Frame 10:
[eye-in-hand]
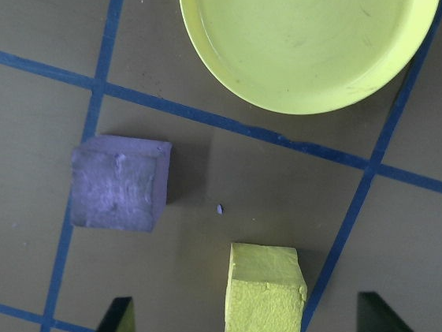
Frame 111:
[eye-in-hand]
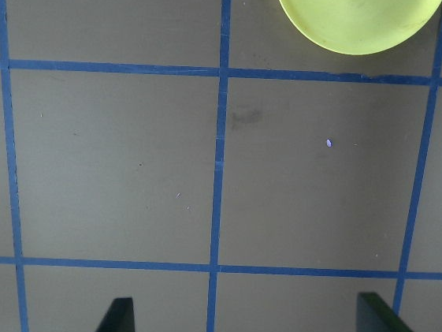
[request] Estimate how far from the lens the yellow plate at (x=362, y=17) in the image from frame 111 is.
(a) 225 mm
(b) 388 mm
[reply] (b)
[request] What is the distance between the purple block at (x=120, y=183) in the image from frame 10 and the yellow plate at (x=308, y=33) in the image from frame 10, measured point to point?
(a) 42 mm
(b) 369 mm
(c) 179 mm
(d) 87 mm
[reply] (c)
